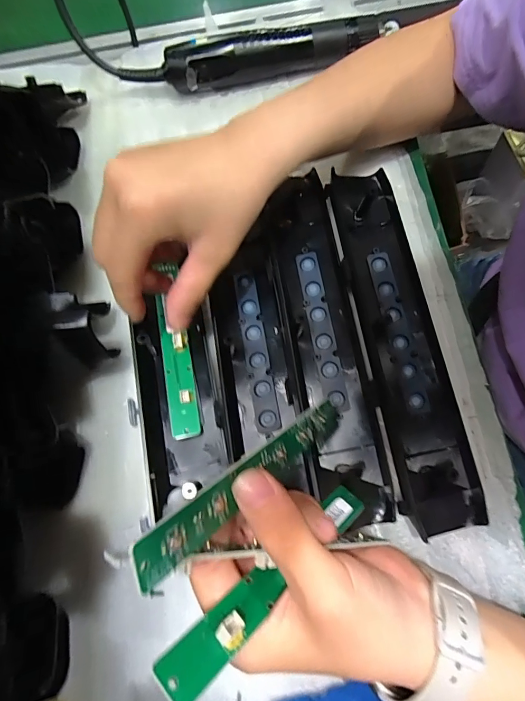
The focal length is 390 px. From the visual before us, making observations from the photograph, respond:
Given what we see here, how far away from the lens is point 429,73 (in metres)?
0.265

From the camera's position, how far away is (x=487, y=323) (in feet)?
1.305

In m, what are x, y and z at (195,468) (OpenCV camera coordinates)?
(-0.043, 0.081, 0.285)

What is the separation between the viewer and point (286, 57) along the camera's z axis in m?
0.344

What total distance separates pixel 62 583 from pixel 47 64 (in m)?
0.472

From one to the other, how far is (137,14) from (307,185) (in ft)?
2.038

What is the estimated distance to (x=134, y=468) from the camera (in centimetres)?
29.5

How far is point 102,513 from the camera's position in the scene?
0.961 feet

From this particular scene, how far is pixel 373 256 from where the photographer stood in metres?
0.295

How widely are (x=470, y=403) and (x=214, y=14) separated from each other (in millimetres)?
460

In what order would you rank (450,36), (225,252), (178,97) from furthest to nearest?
(178,97), (450,36), (225,252)

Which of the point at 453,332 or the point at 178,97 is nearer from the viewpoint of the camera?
the point at 453,332

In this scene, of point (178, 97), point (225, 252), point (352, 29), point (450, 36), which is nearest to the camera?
point (225, 252)

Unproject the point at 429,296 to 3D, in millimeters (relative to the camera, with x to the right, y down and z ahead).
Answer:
(132, -44, 285)

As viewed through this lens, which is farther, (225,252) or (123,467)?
(123,467)

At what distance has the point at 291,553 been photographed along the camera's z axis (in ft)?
0.515

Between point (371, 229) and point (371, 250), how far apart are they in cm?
2.1

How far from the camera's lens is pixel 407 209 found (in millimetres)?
307

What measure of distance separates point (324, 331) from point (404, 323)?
6.1cm

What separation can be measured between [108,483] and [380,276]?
9.83 inches

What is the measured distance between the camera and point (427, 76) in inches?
10.46

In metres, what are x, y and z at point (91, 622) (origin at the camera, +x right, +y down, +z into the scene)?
(-0.105, 0.172, 0.277)

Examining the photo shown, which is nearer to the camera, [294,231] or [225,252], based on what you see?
[225,252]
